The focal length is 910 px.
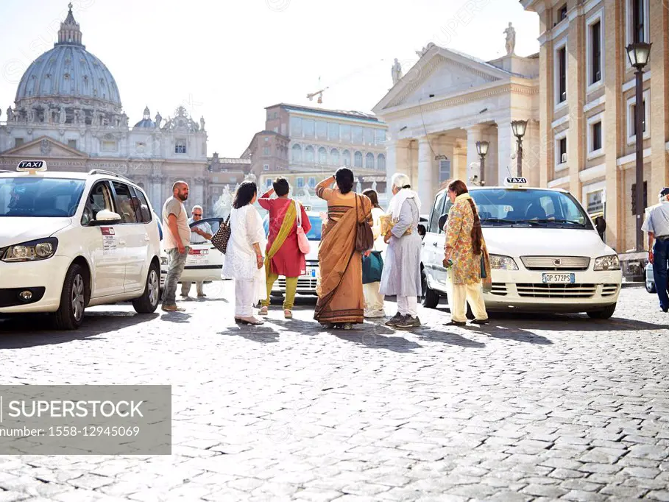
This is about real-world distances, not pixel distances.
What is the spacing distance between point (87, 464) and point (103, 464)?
0.07 meters

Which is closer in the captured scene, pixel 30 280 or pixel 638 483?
pixel 638 483

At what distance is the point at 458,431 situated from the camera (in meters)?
4.62

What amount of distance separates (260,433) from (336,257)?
5.72m

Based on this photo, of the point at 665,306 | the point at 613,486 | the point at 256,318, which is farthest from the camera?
the point at 665,306

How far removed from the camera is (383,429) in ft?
15.3

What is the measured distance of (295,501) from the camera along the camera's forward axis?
336 centimetres

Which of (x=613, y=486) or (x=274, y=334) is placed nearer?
(x=613, y=486)

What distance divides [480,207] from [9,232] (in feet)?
20.5

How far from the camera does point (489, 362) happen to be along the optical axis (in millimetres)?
7284

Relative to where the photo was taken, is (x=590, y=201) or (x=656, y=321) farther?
(x=590, y=201)

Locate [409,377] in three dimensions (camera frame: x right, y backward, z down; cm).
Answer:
(53, -641, 89)

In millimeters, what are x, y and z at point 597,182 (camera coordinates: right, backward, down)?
(10376, -36021, -2717)

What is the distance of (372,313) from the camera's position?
1221 centimetres

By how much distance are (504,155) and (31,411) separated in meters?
49.9

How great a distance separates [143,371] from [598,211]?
105 ft

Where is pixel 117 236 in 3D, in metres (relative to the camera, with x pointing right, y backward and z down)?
(-2.66, -11.18, -0.18)

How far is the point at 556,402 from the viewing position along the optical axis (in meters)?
5.44

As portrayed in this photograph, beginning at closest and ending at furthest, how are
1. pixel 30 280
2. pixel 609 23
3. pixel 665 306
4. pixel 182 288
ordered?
pixel 30 280 → pixel 665 306 → pixel 182 288 → pixel 609 23

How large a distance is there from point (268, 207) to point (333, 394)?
6.35 meters

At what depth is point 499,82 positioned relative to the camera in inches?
2102

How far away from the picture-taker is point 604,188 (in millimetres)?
35021

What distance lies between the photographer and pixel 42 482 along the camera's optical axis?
3615mm
